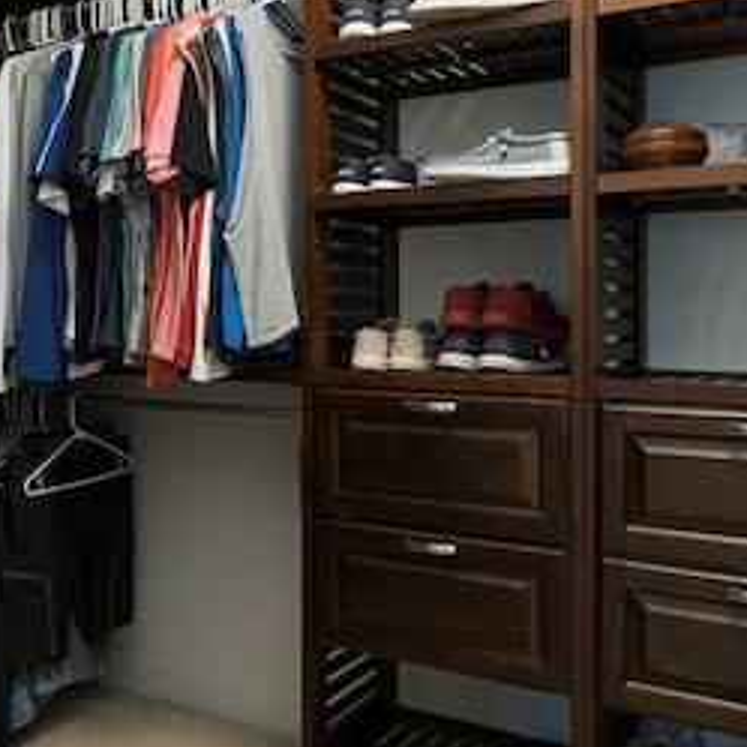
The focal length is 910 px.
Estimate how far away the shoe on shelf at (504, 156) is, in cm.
173.7
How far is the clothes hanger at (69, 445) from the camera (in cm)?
251.0
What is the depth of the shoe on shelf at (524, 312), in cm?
177.6
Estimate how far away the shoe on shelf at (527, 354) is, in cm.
174.2
